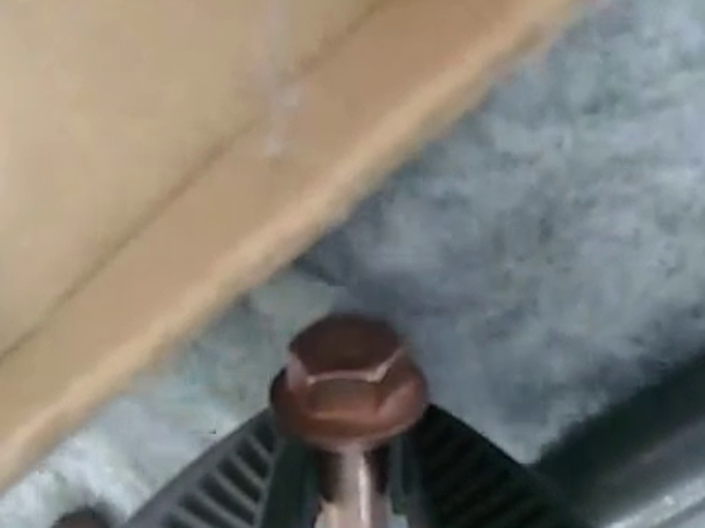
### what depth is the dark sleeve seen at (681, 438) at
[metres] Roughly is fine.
Roughly 0.11 m.

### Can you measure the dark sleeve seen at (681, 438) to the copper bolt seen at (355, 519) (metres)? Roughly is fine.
About 0.05 m apart.

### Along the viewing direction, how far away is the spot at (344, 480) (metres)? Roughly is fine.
It's about 0.11 m away.

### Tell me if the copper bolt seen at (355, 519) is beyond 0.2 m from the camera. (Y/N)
N.

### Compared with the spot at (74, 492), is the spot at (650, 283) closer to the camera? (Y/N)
Y.

